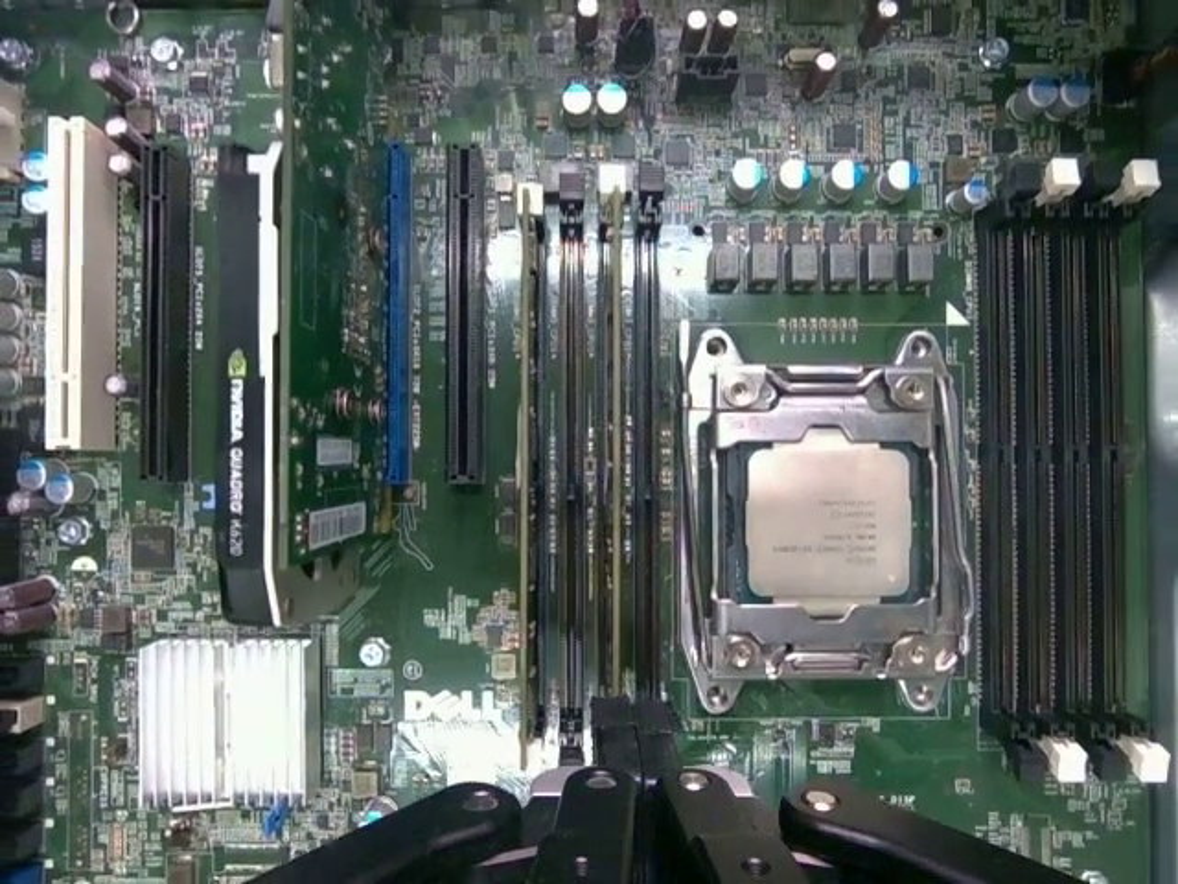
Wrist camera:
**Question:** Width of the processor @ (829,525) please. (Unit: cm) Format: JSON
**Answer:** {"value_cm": 4.4}

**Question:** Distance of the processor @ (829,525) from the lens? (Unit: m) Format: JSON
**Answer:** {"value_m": 0.191}

